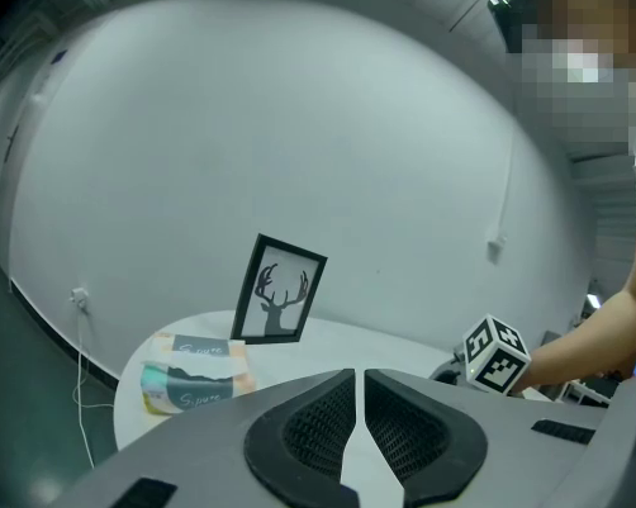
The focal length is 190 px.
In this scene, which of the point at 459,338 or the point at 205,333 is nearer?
the point at 205,333

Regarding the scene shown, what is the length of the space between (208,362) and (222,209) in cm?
56.2

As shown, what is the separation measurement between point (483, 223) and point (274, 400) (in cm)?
101.6

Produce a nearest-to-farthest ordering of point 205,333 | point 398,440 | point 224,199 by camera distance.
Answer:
point 398,440 < point 205,333 < point 224,199

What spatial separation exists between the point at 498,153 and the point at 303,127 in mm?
978

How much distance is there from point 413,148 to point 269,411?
2.841ft

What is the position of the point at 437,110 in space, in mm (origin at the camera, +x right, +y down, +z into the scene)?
(502, -673, 664)

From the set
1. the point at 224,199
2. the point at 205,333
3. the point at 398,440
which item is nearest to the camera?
the point at 398,440

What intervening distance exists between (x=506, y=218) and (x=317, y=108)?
1.018 metres

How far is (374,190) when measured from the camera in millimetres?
658

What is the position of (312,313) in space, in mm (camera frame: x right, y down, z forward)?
(-24, 208, 656)

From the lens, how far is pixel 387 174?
0.659m

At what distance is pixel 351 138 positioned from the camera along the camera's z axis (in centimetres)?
65.1

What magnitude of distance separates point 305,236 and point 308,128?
39.1 centimetres

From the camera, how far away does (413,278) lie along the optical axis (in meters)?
0.674

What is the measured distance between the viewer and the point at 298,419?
0.056 m

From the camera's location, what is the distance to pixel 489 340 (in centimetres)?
16.0

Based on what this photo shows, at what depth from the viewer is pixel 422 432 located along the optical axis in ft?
0.153

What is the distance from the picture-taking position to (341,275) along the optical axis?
0.658 m

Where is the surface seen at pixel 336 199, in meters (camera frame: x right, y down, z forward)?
(0.060, -0.188, 0.653)

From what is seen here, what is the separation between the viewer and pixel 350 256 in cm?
65.9

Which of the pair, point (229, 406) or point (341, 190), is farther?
point (341, 190)

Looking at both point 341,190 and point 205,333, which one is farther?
point 341,190
